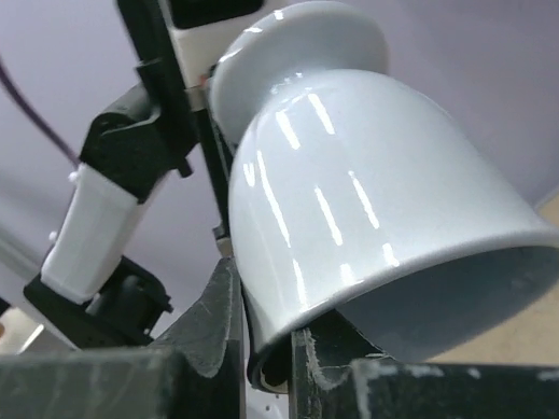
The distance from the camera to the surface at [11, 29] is 65.7 cm.
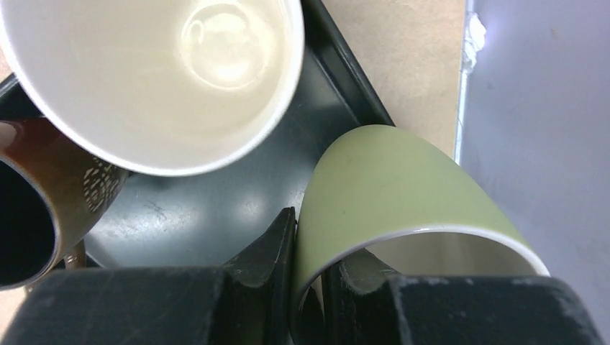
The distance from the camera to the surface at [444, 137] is 20.7 cm.
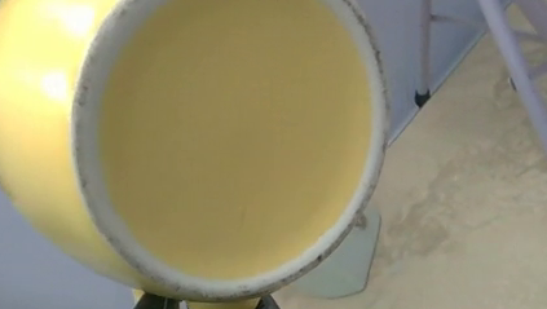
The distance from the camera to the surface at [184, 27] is 8.3 cm.
